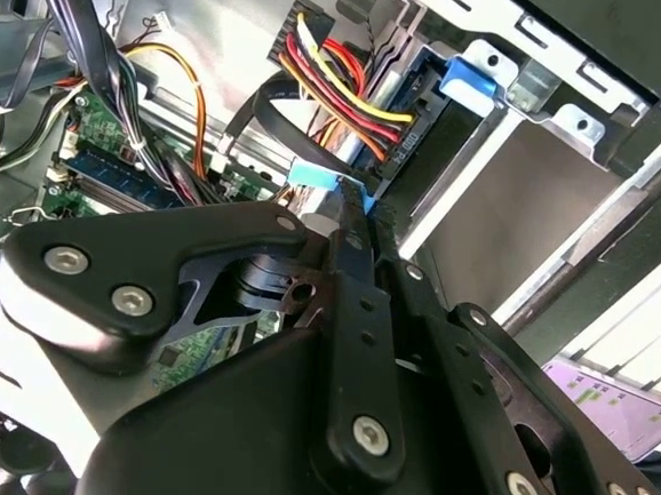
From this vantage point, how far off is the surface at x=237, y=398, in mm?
It's roughly 68 mm from the lens.
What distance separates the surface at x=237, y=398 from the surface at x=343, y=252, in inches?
It comes to 2.0 in.
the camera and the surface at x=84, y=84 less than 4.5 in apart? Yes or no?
No
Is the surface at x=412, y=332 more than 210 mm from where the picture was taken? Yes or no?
No
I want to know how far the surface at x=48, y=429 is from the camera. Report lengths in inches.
Roughly 2.8 in.
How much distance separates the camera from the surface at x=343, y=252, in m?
That's 0.111 m.
